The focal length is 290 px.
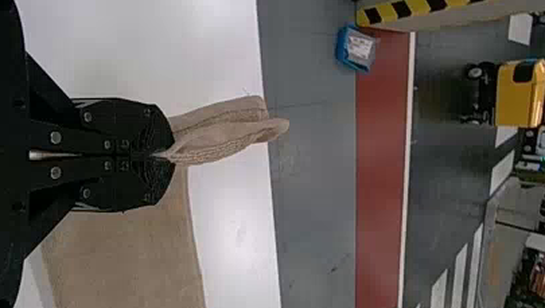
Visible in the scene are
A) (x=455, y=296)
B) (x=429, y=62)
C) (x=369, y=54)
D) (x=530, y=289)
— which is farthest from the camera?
(x=530, y=289)

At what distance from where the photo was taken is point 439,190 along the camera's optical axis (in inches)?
138.16

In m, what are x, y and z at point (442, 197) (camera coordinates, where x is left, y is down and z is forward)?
(-2.122, 0.540, 3.619)

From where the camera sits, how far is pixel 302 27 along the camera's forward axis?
1.626 m

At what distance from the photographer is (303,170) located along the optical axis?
1784mm

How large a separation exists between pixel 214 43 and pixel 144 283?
0.332 m

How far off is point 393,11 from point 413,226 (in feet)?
7.418

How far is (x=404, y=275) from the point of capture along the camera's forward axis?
122.27 inches

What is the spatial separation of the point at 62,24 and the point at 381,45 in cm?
228.4

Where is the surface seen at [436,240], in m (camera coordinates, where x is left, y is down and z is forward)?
(-2.099, 1.103, 3.692)

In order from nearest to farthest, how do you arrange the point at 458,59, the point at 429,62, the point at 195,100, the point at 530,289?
1. the point at 195,100
2. the point at 429,62
3. the point at 458,59
4. the point at 530,289

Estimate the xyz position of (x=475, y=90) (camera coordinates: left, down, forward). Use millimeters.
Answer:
(-2823, -880, 4007)

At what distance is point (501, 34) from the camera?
4507 mm

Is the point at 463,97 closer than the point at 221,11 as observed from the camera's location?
No

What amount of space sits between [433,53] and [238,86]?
10.143 ft

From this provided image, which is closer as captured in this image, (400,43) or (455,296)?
(400,43)

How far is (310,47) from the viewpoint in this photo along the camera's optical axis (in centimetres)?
169.0

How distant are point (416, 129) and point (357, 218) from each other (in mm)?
1193

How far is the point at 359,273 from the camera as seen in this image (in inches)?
95.82

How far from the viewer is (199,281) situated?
42.9 centimetres

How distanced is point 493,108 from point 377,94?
2355 millimetres

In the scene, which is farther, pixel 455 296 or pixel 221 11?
pixel 455 296

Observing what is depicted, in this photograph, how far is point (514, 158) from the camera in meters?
6.796
